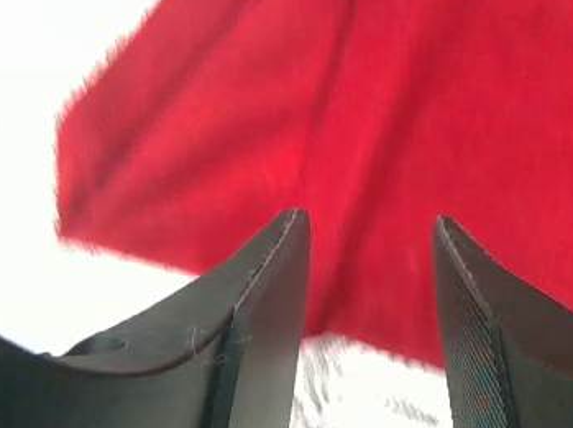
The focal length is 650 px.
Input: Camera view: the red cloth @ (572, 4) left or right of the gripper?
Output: Right
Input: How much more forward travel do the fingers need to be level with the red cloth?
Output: 9.0 cm
